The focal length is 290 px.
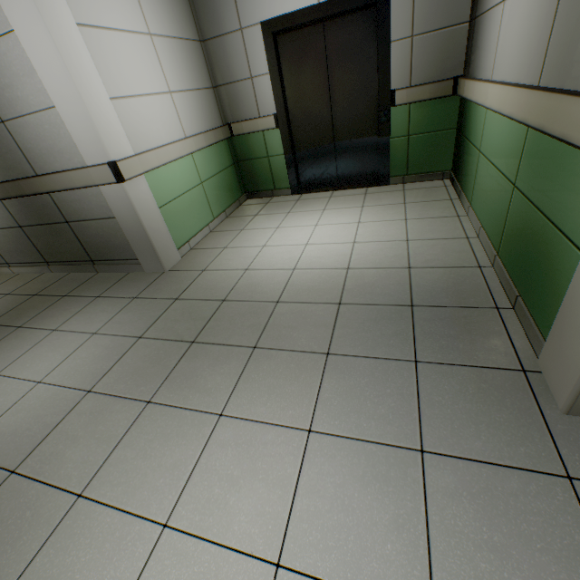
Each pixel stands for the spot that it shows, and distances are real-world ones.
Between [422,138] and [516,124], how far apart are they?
2.16m

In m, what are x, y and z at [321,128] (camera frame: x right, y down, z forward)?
(0.44, -2.30, 4.12)

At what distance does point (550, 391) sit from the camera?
135 cm

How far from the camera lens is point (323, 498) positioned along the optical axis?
1170 mm

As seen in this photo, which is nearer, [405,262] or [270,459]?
[270,459]

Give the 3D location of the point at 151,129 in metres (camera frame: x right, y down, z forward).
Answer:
(-1.44, -1.67, 3.01)

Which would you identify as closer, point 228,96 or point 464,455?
point 464,455

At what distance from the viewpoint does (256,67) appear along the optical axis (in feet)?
12.5

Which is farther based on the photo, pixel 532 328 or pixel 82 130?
pixel 82 130

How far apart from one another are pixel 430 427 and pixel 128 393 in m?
1.74

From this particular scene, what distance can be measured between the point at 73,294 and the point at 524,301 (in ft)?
13.1

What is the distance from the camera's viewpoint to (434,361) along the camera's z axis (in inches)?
63.3

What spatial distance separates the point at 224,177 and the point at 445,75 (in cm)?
304

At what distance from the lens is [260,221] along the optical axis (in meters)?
3.95

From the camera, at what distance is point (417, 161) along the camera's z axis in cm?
394

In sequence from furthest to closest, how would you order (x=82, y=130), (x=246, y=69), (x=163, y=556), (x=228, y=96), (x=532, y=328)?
(x=228, y=96) > (x=246, y=69) > (x=82, y=130) > (x=532, y=328) > (x=163, y=556)

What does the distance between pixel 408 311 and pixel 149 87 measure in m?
3.31

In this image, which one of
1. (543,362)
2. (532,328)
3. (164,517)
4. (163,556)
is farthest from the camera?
(532,328)

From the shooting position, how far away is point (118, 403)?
178cm

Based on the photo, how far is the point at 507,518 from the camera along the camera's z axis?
1.02 meters

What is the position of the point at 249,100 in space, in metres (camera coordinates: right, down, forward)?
(-0.57, -2.66, 4.07)

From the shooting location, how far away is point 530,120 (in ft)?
5.01

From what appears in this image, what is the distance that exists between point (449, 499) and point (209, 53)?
511 cm
